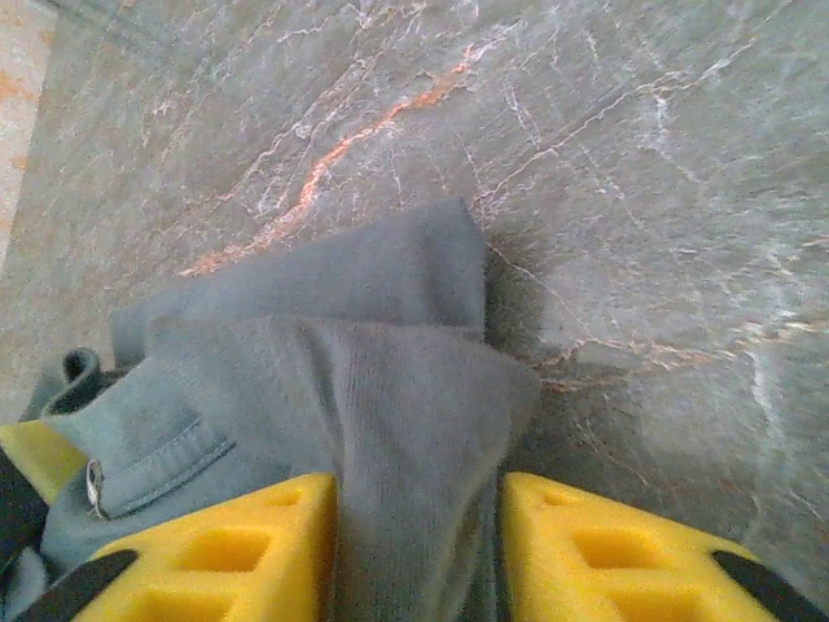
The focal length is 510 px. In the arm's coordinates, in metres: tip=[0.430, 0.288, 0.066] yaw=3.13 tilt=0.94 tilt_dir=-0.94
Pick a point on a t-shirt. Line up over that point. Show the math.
T-shirt: at (402, 428)
Where the gripper would land: (421, 497)
Gap right in the image ≈ 0.002 m
Gap up in the image ≈ 0.012 m
Image right, in the arm's axes = (cos(yaw), sin(yaw)) = (cos(3.13), sin(3.13)) = (-1.000, 0.012)
Image up, in the arm's axes = (-sin(yaw), cos(yaw)) = (-0.012, -1.000)
Move = gap right × image right + gap up × image up = 0.002 × (-1.000, 0.012) + 0.012 × (-0.012, -1.000) = (-0.002, -0.012) m
Target = tip + move = (0.430, 0.288) + (-0.002, -0.012) = (0.428, 0.276) m
Length of the move = √((-0.002)² + (-0.012)²) = 0.012 m
Lined up already (within 0.02 m)? 0.012 < 0.02, so yes
